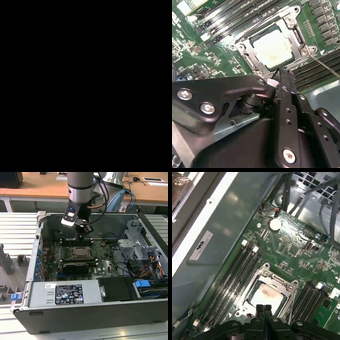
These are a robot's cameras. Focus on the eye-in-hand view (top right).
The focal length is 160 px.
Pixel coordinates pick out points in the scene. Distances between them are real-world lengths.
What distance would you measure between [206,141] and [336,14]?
0.634 feet

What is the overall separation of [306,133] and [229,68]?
0.561 feet

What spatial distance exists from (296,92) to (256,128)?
0.062 metres

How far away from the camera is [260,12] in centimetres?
18.9

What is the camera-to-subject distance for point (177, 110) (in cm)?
6.7

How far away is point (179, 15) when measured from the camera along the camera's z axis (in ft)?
0.669

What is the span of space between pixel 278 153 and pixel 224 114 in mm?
44

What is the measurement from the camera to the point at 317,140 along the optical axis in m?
0.076

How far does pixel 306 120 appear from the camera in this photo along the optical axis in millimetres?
94

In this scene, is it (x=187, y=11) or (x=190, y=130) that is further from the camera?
(x=187, y=11)

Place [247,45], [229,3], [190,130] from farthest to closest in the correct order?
[247,45] > [229,3] > [190,130]

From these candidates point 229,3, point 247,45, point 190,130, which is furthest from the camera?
point 247,45

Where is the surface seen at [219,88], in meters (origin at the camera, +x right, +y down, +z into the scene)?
(-0.019, 0.002, 0.087)

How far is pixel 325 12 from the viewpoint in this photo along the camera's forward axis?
0.180 meters

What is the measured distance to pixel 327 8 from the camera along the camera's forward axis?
178mm

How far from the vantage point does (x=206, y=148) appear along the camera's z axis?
0.201 ft

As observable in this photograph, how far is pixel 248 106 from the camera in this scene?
4.25 inches

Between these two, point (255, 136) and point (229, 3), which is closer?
point (255, 136)

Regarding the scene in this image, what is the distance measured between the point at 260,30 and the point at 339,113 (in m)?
0.144

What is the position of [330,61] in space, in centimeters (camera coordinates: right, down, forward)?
(10.3, -3.2, 21.2)

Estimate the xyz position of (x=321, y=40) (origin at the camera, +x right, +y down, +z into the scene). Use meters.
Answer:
(0.084, -0.056, 0.200)

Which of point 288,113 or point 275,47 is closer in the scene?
point 288,113

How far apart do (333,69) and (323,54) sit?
2.9 cm
